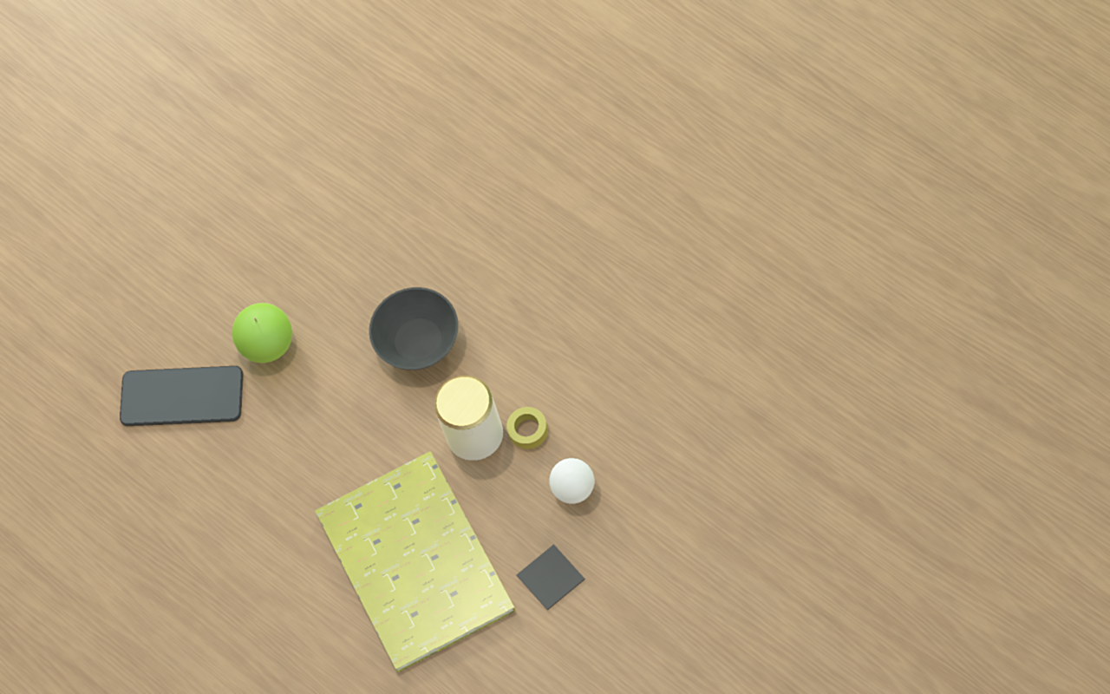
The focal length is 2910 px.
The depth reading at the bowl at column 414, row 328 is 12.5 ft.
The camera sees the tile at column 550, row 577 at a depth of 12.0 ft.
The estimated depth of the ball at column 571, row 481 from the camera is 12.0 ft.
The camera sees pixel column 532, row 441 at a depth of 12.2 ft.
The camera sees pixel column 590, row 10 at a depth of 13.1 ft.
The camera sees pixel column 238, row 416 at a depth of 12.4 ft.
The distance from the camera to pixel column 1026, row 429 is 12.0 ft.
